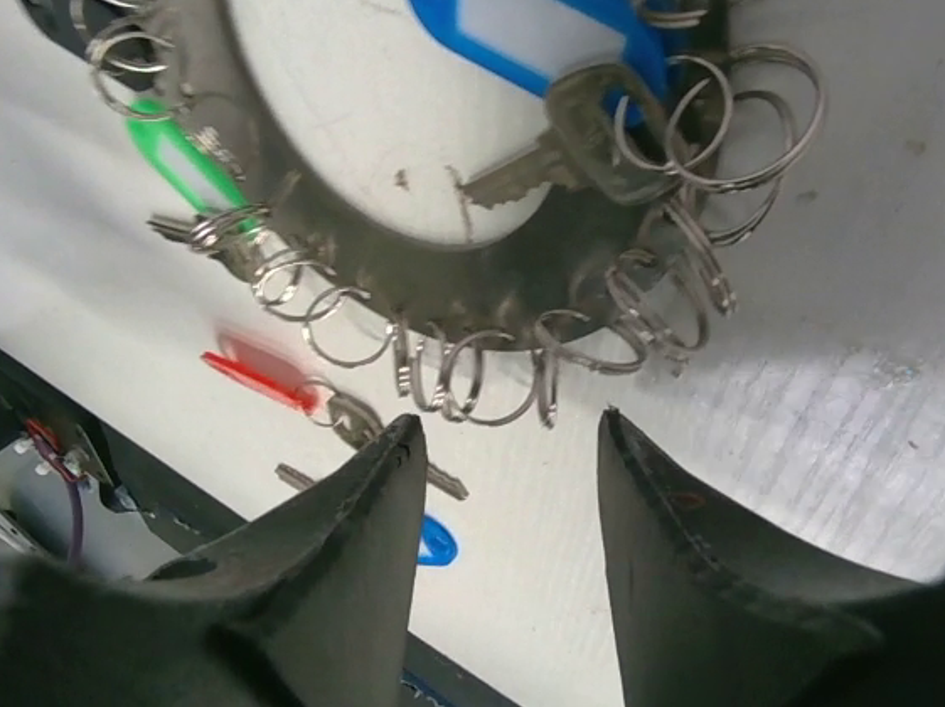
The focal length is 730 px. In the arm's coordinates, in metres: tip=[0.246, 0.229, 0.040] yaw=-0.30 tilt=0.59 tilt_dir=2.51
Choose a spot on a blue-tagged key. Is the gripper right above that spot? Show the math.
Blue-tagged key: pixel (523, 17)
Spot straight below the gripper: (570, 358)
Gap right in the image ≈ -0.008 m
Gap up in the image ≈ 0.075 m
Image right, in the arm's axes = (cos(yaw), sin(yaw)) = (cos(-0.30), sin(-0.30)) = (0.955, -0.296)
Image up, in the arm's axes = (-sin(yaw), cos(yaw)) = (0.296, 0.955)
Move = gap right · image right + gap up · image up = -0.008 · (0.955, -0.296) + 0.075 · (0.296, 0.955) = (0.015, 0.074) m
Goal = tip + move = (0.246, 0.229) + (0.015, 0.074) = (0.261, 0.303) m
Distance to move = √(0.015² + 0.074²) = 0.076 m
Lined up (within 0.02 m)? 0.076 ≥ 0.02, so no
